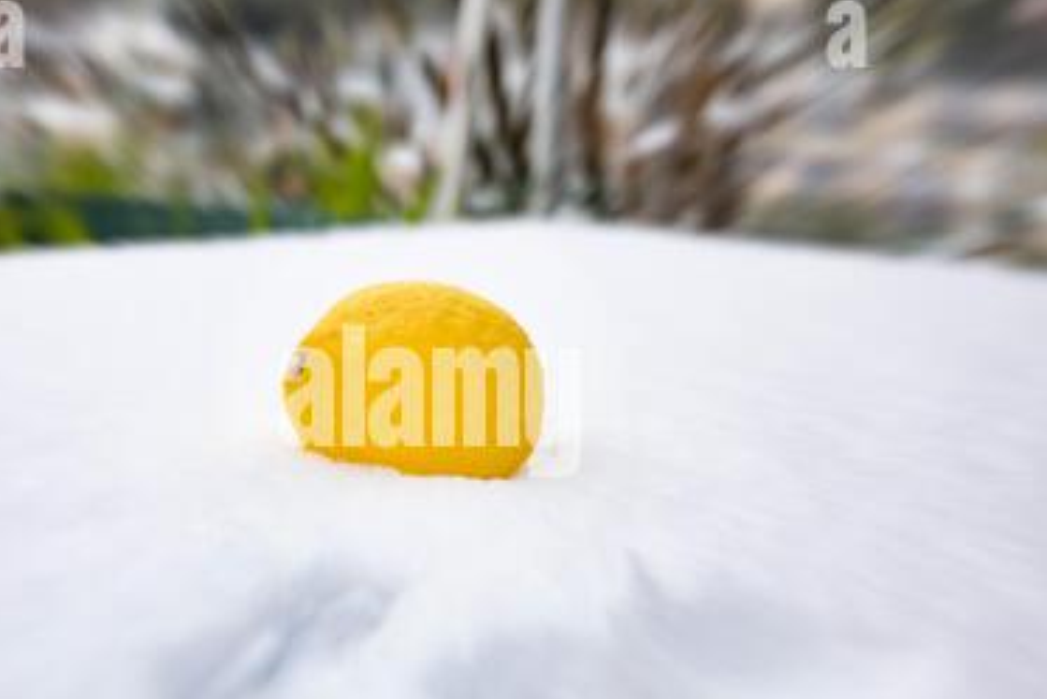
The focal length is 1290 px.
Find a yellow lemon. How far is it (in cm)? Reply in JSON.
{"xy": [416, 383], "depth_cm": 39.7}
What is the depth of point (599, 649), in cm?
30.5
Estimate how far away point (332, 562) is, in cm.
34.0
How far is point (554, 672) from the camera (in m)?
0.298
